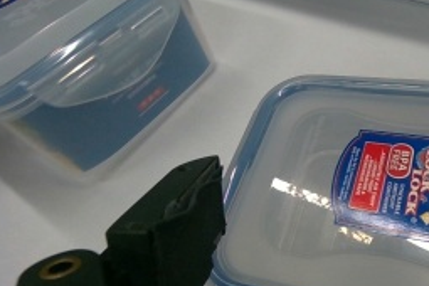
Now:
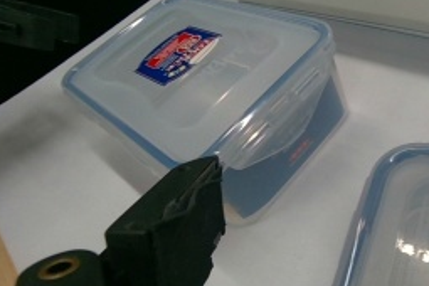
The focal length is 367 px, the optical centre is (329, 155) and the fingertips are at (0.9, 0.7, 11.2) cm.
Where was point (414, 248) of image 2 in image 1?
[292, 181]
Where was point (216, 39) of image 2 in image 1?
out of view
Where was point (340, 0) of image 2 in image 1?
out of view
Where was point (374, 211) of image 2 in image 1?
[255, 149]
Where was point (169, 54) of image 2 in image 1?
out of view
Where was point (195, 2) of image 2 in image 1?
out of view
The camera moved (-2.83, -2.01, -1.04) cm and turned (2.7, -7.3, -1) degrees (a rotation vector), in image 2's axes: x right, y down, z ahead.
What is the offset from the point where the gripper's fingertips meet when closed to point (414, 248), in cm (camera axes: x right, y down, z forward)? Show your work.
In image 1: (292, 181)
Lens distortion: small
Without the rotation = (292, 181) rotated by (-2.7, 7.3, 1) degrees = (338, 198)
Parallax in x = 338 - 414 = -76 px
Pixels from centre = 338 - 329 = 9 px
Depth = (focal length * move right - pixels from centre * move ahead) / parallax = (367 * (-2.83) - 9 * (-1.04)) / (-76) = (-1038.61 - (-9.36)) / (-76) = -1029.25 / (-76) = 13.5 cm
Right of the camera = (x - centre x) * depth / focal length = (414 - 329) * 13.5 / 367 = 3.1 cm
Down from the camera = (y - centre y) * depth / focal length = (248 - 155) * 13.5 / 367 = 3.4 cm
From the fingertips = (right, down, depth) - fingertips = (3.1, 3.4, 13.5) - (0.9, 0.7, 11.2) = (2.2, 2.7, 2.3) cm
Between the fingers? no
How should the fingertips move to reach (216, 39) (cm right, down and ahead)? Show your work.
In image 1: out of view, so can't triangulate
Depth by eye ~ 23.8 cm
Right of the camera = (x - centre x) * depth / focal length = (216 - 329) * 23.8 / 367 = -7.3 cm
Down from the camera = (y - centre y) * depth / focal length = (39 - 155) * 23.8 / 367 = -7.5 cm
From the fingertips = (right, down, depth) - fingertips = (-7.3, -7.5, 23.8) - (0.9, 0.7, 11.2) = (-8.2, -8.2, 12.6) cm
Between the fingers? no
